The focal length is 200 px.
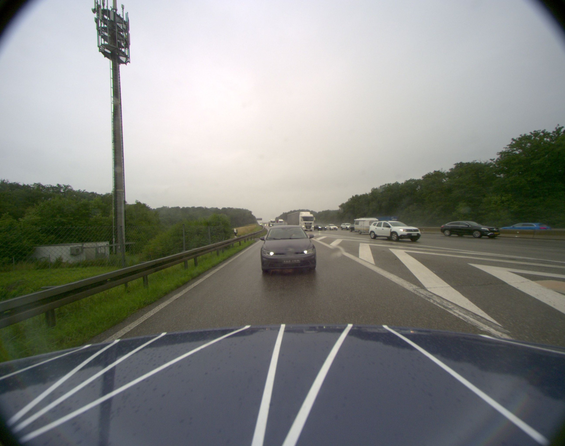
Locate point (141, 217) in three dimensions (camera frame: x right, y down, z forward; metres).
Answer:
(-39.06, -2.06, 54.61)

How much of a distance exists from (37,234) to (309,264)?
40.6 metres

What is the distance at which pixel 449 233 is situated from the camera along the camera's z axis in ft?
72.4

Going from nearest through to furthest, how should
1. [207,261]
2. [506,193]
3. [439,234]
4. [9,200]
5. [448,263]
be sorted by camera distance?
[448,263]
[207,261]
[439,234]
[9,200]
[506,193]

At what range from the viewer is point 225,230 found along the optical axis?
1321cm

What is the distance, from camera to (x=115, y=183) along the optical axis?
35665 millimetres

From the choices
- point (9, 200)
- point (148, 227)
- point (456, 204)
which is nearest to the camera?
point (148, 227)

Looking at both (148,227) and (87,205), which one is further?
(148,227)

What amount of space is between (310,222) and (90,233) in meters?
39.9

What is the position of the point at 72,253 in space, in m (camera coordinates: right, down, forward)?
(-29.26, 3.91, 27.45)

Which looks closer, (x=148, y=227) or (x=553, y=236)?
(x=553, y=236)

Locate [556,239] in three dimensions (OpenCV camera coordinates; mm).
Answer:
(22820, 1203, 16585)

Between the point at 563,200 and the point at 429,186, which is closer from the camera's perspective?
the point at 563,200

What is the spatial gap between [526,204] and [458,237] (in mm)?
51081

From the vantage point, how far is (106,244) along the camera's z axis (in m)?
32.9

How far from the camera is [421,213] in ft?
256

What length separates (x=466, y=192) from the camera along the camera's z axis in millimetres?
66160

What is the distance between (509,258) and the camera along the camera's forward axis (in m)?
7.90

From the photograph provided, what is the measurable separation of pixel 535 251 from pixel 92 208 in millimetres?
55082

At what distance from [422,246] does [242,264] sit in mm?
10663

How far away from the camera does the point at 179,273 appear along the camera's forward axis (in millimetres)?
7431

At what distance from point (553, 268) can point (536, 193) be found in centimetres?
6887

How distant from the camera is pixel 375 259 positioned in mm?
7979
